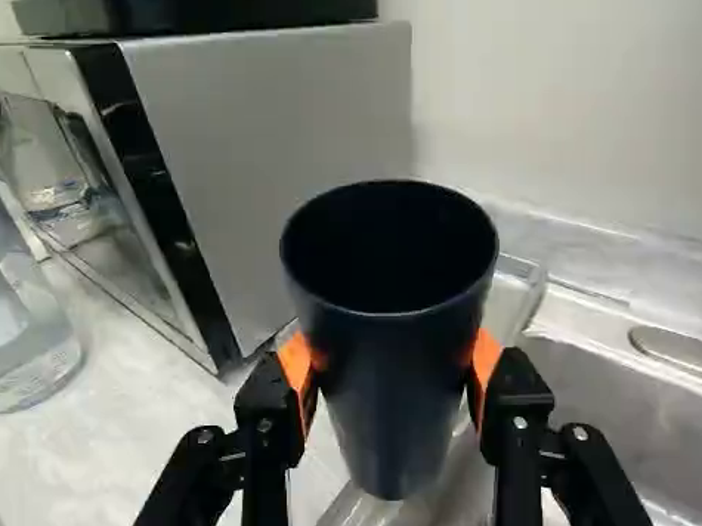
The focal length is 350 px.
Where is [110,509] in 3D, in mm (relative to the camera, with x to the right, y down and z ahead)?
(-206, 212, 314)

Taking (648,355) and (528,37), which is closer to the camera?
(648,355)

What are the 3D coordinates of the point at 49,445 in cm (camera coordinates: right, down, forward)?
(-29.7, 18.1, 36.9)

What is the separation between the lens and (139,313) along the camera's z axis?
48.0cm

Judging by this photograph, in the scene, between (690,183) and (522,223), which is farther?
(522,223)

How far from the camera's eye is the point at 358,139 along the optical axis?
16.95 inches

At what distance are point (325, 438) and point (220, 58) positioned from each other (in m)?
0.335

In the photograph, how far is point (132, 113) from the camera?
245 mm

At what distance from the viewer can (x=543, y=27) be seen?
1.316 feet

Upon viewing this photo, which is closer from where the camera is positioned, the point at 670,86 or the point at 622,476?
the point at 622,476

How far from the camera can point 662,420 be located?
0.357 m

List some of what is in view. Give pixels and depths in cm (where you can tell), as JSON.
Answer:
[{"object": "clear tray", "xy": [531, 294]}, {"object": "dark navy cup", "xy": [396, 390]}, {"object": "microwave", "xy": [271, 154], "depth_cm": 33.8}]

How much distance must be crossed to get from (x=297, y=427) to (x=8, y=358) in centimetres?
41.3

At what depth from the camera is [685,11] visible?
12.45 inches

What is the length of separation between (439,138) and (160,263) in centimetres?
43.4

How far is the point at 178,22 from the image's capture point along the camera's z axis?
0.278 meters

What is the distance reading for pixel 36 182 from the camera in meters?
0.741

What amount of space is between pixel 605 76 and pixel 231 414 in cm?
56.0
